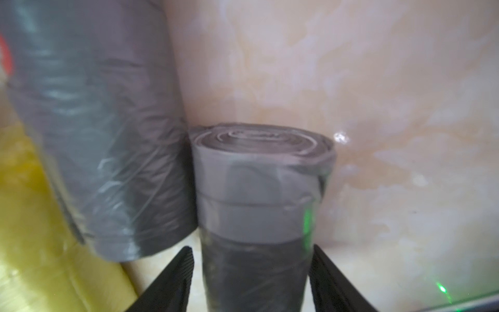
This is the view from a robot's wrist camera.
<question>Using a camera frame where z increases straight out from the lens, is the z value of the grey roll at 94,90 larger than that of the yellow roll at 54,277?</question>
<answer>No</answer>
<question>Assuming they are the same real size, which would fill less of this camera's frame, the grey roll at 94,90 or the yellow roll at 54,277?</question>
<answer>The yellow roll</answer>
<question>If a wipe transition reveals the image starting from the right edge, is the gripper revealed before or after the yellow roll at 54,277?</question>
<answer>Before</answer>
<question>Suppose the image is cut in two down the middle and only the right piece is saved. Is the grey roll at 94,90 in the saved piece?</question>
<answer>No</answer>
